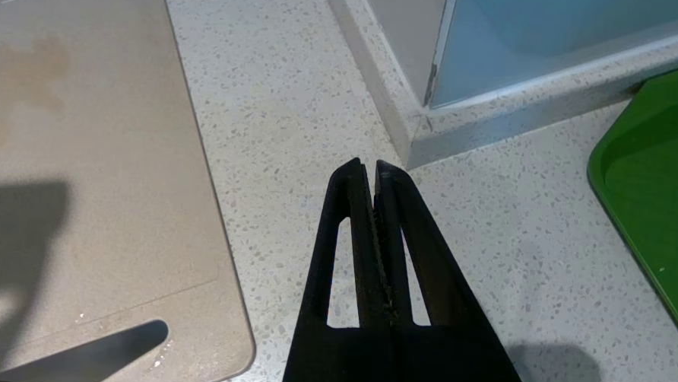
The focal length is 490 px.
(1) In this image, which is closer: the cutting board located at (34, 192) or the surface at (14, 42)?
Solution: the cutting board located at (34, 192)
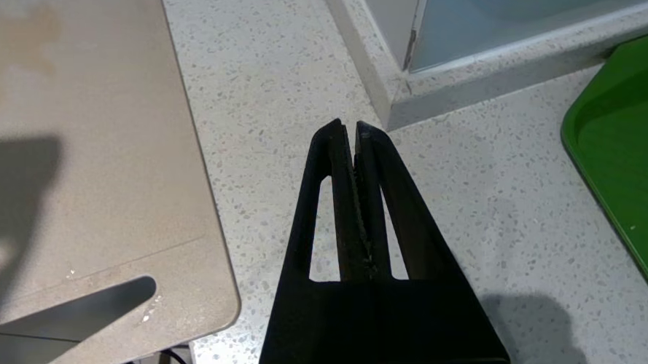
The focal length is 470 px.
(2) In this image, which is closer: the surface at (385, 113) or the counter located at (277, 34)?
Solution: the surface at (385, 113)
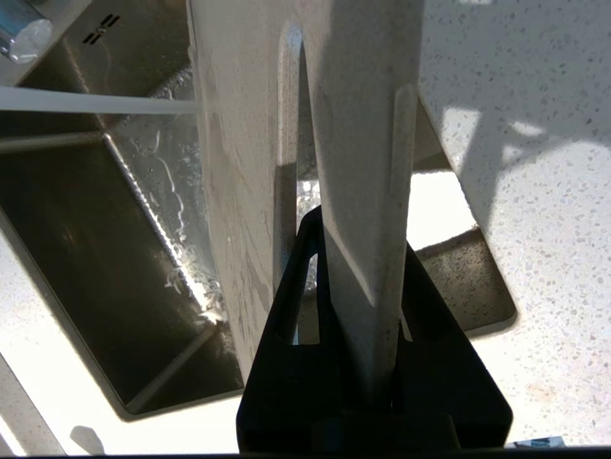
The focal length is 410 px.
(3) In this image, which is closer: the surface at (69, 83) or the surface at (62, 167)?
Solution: the surface at (69, 83)
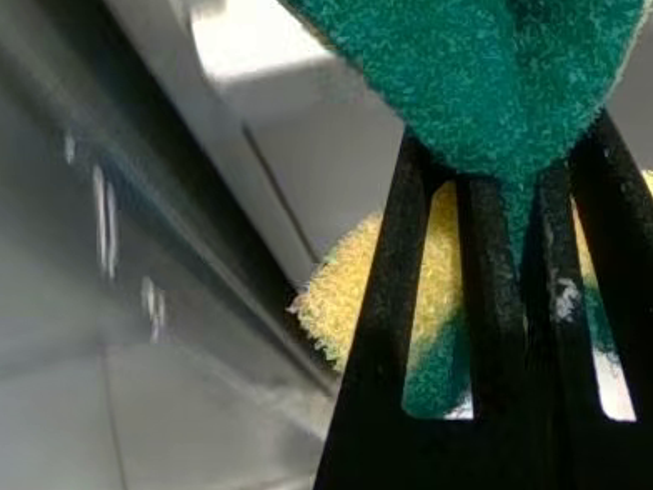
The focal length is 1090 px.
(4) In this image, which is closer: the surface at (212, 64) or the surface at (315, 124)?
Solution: the surface at (212, 64)
